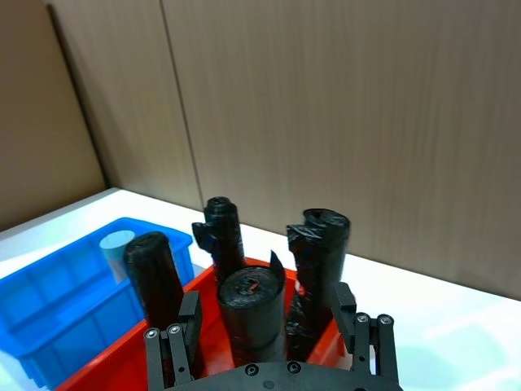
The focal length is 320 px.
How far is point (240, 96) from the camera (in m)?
0.531
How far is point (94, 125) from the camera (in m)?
0.869
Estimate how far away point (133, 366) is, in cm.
31.5
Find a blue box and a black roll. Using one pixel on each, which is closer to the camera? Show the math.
Blue box: at (66, 309), depth: about 45.9 cm
Black roll: at (250, 296), depth: about 20.8 cm
Compare the depths: 20.8 < 45.9
Closer: black roll
